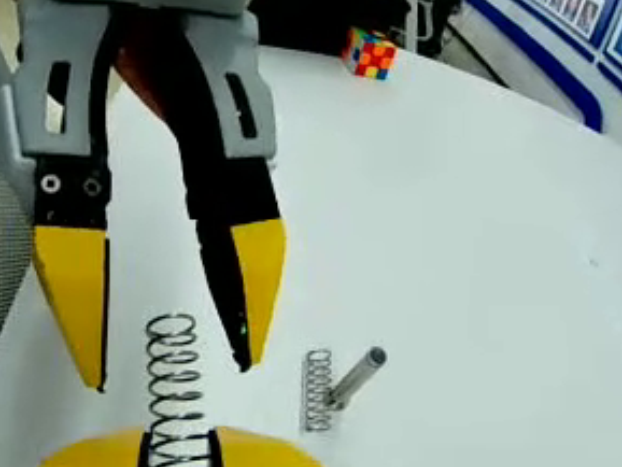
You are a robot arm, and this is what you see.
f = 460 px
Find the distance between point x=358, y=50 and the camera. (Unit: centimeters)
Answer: 61.2
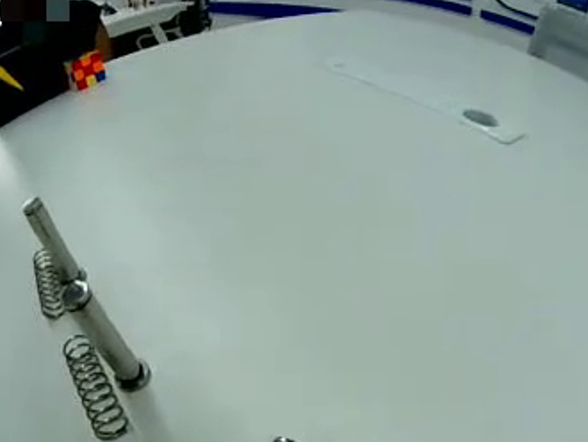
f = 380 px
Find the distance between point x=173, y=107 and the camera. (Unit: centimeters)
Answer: 39.1
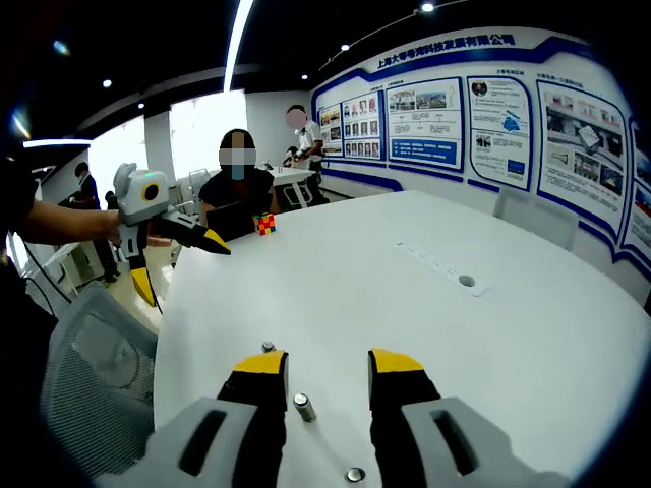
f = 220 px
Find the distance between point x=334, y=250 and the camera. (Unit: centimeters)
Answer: 53.7
